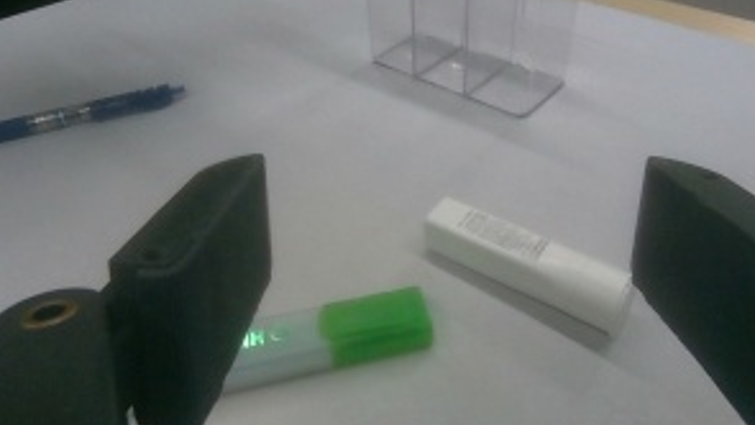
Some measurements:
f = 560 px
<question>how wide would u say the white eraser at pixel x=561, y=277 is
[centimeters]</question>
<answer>2.3</answer>
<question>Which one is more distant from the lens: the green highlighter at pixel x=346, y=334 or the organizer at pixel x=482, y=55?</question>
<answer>organizer</answer>
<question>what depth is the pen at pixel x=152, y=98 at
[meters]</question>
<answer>0.360</answer>
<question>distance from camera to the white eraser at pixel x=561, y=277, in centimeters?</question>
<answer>21.5</answer>
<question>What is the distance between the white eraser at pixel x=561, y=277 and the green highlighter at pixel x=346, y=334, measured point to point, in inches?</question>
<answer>3.3</answer>
